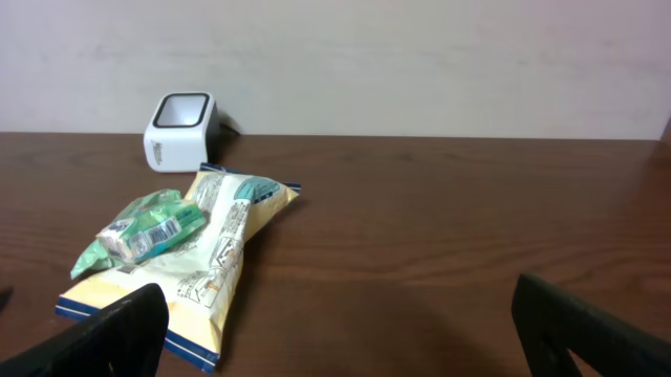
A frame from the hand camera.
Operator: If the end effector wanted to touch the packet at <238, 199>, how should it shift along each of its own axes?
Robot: left 9.2cm; down 7.5cm; forward 22.0cm
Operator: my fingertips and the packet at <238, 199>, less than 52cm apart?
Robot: yep
